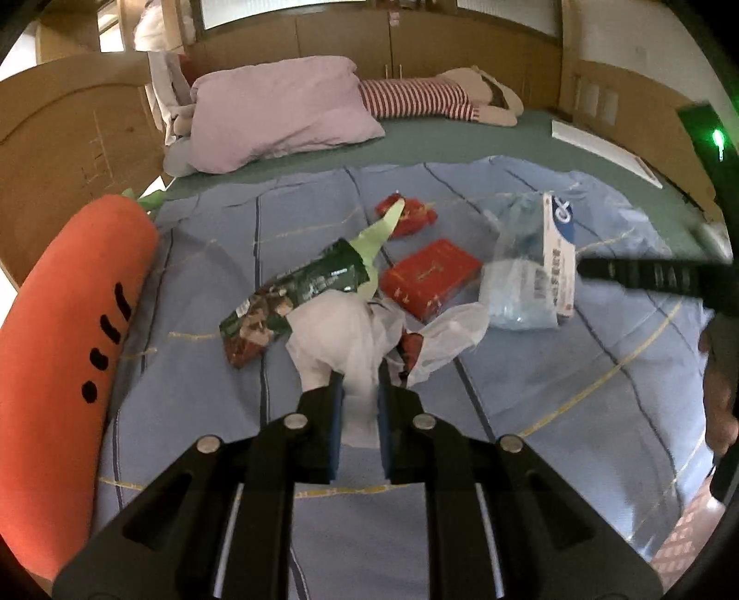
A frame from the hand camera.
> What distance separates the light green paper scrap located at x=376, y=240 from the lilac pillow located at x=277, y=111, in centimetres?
Around 54.3 cm
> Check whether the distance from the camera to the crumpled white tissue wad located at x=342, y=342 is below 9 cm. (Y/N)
N
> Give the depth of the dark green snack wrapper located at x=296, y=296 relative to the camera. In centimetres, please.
Around 24.2 cm
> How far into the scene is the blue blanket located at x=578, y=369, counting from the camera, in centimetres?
Around 20.0 cm
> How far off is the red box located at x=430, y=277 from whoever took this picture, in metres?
Around 0.265 m
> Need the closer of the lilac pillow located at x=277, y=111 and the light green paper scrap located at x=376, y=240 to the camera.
The light green paper scrap
